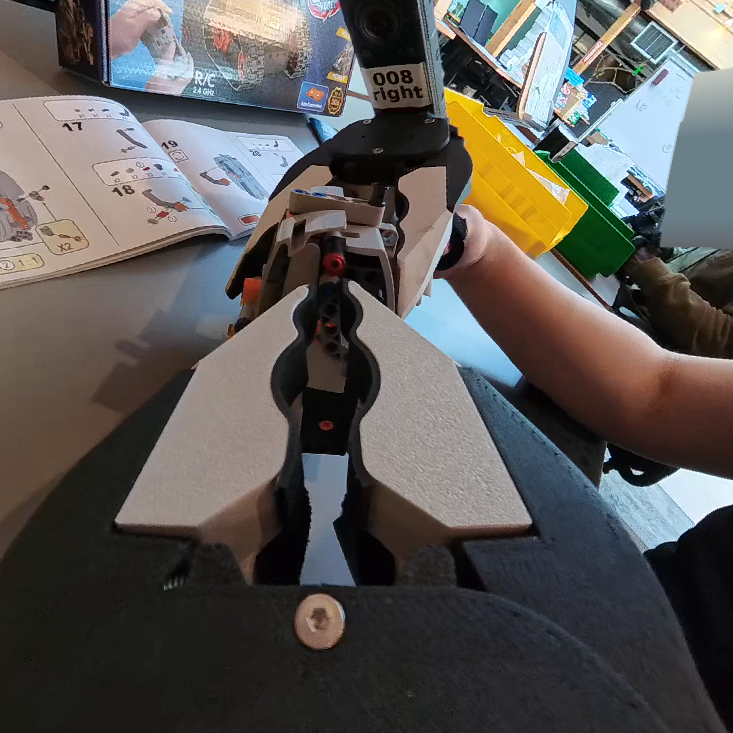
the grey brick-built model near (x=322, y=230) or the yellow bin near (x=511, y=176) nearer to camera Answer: The grey brick-built model.
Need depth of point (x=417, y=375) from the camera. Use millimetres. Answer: 95 millimetres.
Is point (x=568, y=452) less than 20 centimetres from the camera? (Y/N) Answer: N.
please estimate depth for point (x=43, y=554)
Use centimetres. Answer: 6.0 centimetres.
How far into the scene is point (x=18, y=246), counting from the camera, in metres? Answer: 0.193 metres.
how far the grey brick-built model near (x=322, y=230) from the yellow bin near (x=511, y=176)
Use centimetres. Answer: 57.6 centimetres.
